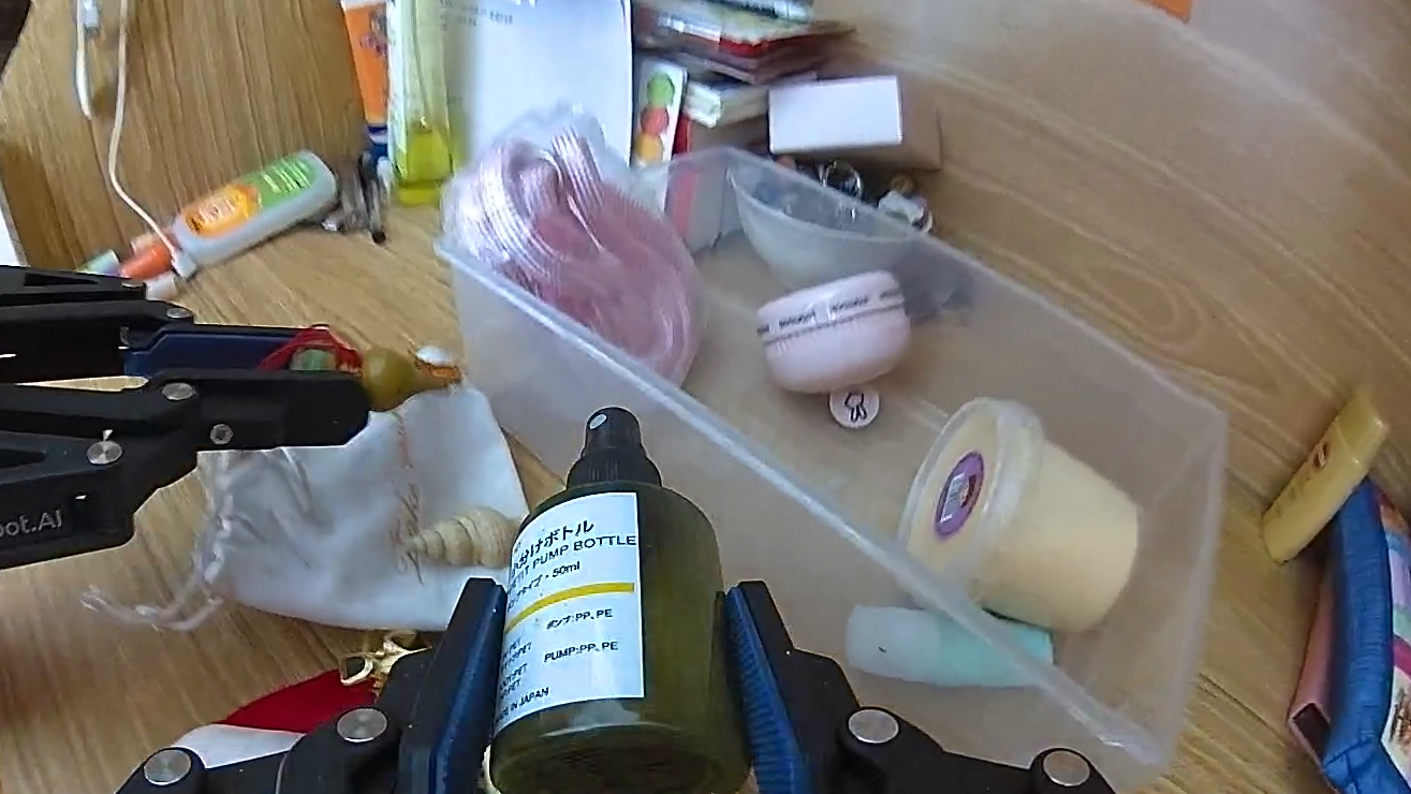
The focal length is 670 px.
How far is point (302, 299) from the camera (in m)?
0.317
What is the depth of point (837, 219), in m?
0.269
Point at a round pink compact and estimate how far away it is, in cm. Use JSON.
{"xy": [833, 337], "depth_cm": 22.9}
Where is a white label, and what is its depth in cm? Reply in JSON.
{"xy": [576, 642], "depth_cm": 9.2}
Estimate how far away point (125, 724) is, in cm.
15.4
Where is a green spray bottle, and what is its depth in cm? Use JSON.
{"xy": [618, 719], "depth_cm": 8.3}
